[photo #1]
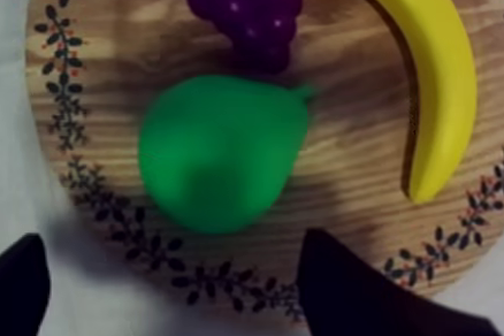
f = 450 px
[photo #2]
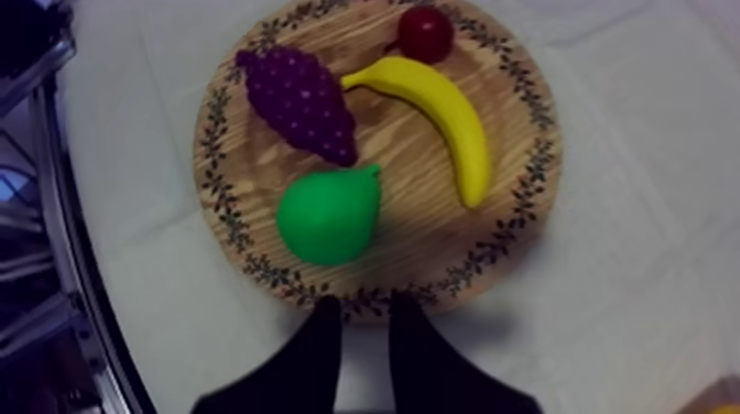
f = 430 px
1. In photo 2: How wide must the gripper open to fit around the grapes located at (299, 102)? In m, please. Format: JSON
{"result_m": 0.060}
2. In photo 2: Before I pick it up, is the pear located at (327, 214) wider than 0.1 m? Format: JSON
{"result": false}
